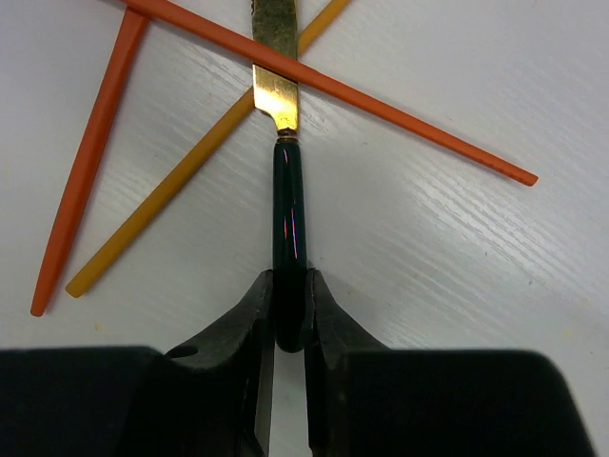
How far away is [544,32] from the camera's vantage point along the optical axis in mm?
132

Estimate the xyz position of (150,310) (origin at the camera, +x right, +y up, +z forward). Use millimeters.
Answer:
(-65, -33, 156)

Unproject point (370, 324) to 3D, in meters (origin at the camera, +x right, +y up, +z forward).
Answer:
(0.026, -0.038, 0.153)

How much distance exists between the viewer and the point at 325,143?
5.57 inches

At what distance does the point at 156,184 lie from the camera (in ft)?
0.480

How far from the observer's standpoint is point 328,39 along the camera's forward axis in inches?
5.31

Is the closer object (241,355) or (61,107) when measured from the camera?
(241,355)

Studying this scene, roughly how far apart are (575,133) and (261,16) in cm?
12.2

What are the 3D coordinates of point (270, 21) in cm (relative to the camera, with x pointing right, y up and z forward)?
(-1.3, 7.4, 13.2)

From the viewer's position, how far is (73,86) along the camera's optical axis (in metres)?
0.141

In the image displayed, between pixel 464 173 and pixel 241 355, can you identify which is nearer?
pixel 241 355

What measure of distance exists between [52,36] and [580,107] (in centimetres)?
19.6

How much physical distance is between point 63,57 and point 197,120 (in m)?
0.055

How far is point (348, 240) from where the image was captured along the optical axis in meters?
0.148

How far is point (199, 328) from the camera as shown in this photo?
157 millimetres

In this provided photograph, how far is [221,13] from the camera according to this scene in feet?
0.442

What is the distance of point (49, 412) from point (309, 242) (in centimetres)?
12.0

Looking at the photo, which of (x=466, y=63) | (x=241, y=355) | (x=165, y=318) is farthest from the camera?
(x=165, y=318)

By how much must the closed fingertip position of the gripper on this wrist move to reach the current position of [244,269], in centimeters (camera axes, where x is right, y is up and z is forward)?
(-2.0, 0.4, 0.2)

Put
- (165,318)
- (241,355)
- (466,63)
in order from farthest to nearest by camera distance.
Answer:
(165,318)
(466,63)
(241,355)

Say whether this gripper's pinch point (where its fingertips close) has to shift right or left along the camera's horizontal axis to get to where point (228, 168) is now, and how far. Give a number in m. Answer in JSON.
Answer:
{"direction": "left", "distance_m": 0.025}

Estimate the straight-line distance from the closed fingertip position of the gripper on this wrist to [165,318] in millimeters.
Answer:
57

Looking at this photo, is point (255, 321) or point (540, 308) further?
point (540, 308)

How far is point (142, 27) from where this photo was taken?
13.6cm

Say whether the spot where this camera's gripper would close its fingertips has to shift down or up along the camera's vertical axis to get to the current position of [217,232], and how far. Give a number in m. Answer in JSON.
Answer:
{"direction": "up", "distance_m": 0.019}

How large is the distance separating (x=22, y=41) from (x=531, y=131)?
19.2cm
